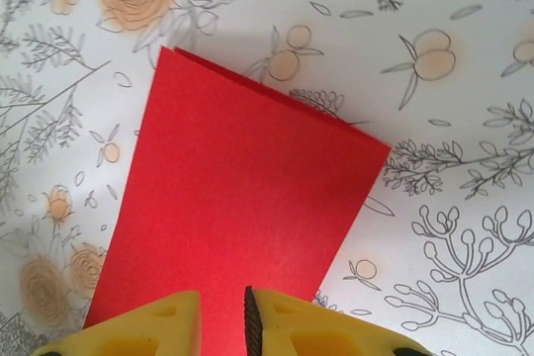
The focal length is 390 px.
EE-frame vertical error the red paper at column 249, row 184:
0.2cm up.
the flower-printed table cover at column 397, row 27 in-plane fingertip correction:
5.4cm to the right; 5.9cm up.
TCP advance needed to reach the red paper at column 249, row 184:
5.8cm.
lateral correction for the red paper at column 249, row 184:
Right.
